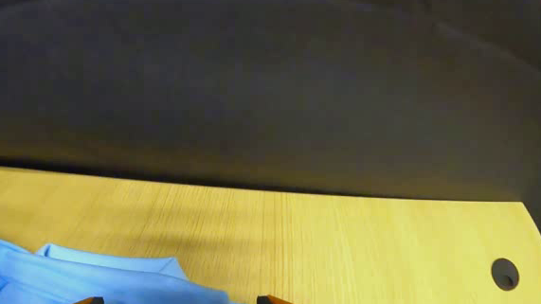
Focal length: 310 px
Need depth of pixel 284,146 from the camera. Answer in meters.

0.31m

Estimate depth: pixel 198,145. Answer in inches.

12in

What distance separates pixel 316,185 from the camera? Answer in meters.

0.35m

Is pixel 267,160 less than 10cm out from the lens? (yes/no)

No

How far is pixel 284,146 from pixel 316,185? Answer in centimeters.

8cm

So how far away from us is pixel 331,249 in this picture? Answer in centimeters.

30cm

